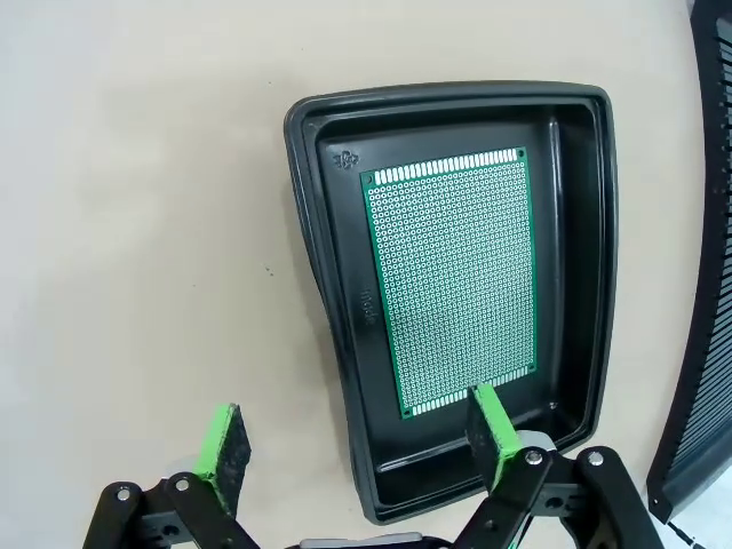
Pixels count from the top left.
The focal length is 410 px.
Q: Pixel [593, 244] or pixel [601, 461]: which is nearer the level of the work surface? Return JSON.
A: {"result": "pixel [593, 244]"}
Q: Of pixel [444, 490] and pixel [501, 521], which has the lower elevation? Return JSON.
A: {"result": "pixel [444, 490]"}
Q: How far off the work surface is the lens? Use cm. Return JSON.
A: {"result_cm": 15.6}
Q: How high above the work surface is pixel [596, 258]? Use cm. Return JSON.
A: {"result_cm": 2.5}
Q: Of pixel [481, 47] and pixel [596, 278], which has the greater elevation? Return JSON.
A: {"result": "pixel [596, 278]"}
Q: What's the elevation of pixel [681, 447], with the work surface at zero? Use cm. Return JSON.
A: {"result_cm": 2.1}
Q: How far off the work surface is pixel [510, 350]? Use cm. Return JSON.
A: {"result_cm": 0.0}
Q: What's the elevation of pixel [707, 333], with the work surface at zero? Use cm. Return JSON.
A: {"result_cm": 1.6}
